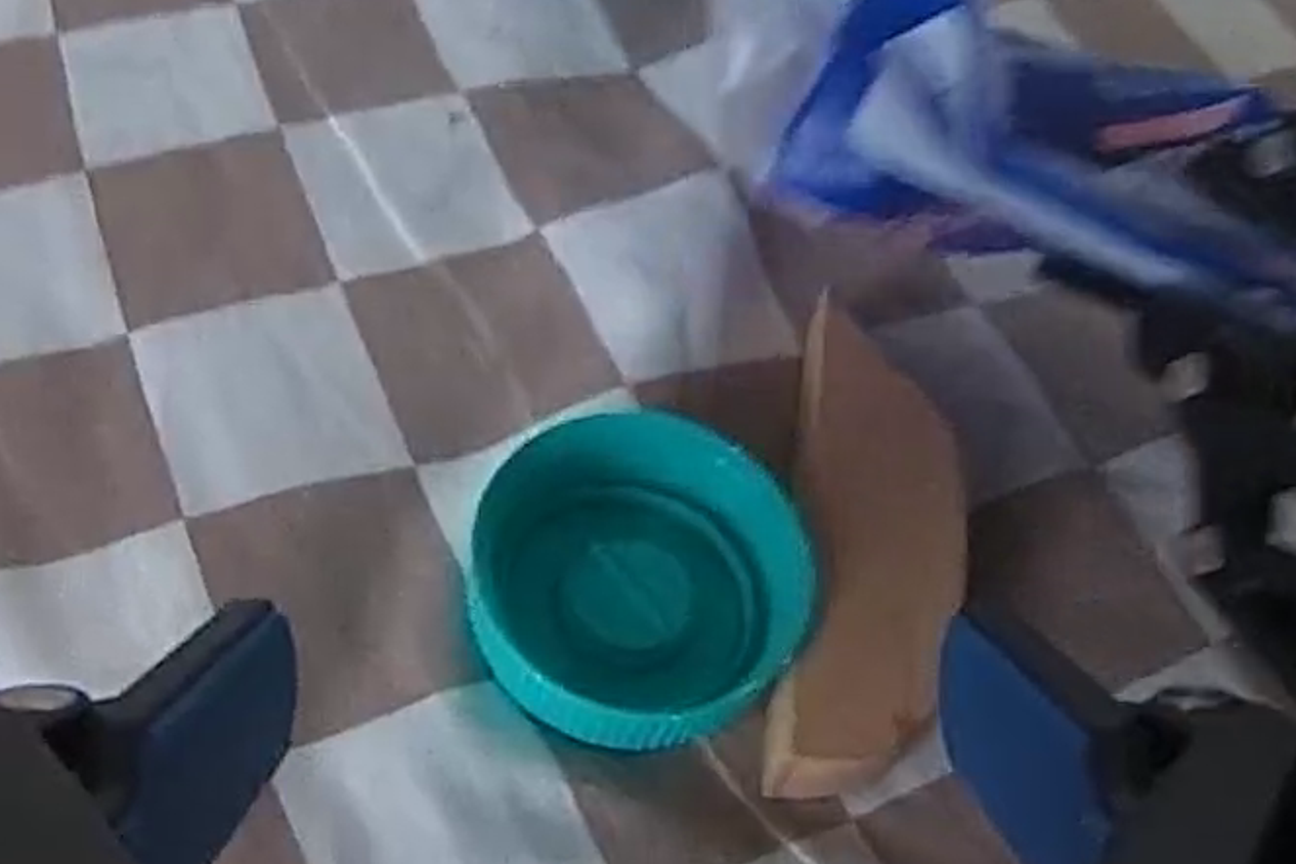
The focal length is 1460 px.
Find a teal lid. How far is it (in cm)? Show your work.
Pixel: (640, 561)
Edges: (470, 580), (816, 580)
Span in the image = 816 − 470 = 346 px
True span ≈ 4.9 cm
Distance from the camera = focal length × true span / span in the image = 1460 × 4.9 / 346 = 20.7 cm
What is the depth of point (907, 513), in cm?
21.7
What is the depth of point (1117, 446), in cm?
25.2
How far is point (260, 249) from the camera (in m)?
0.247
